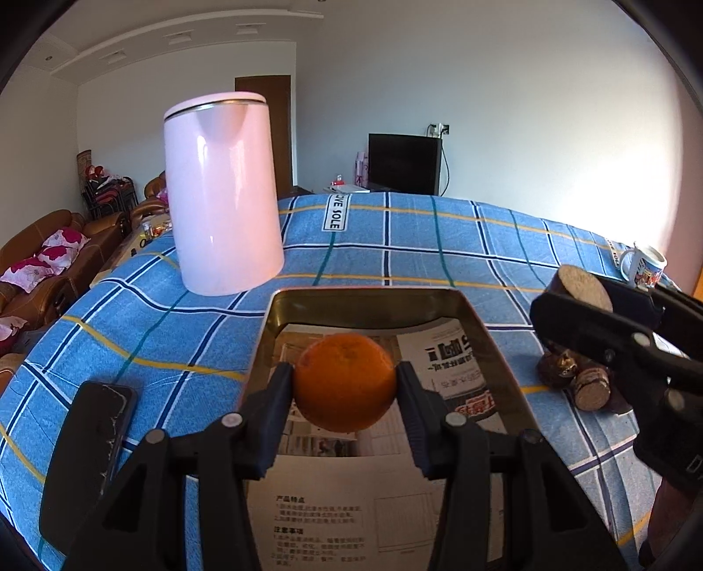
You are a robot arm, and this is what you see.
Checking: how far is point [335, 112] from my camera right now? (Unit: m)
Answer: roughly 2.508 meters
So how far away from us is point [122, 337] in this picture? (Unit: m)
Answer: roughly 0.198 meters
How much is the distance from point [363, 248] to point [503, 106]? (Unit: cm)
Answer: roughly 144.8 centimeters
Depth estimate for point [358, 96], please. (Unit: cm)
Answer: roughly 206.4 centimeters
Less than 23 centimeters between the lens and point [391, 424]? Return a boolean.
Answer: true
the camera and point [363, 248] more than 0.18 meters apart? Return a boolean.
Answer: true
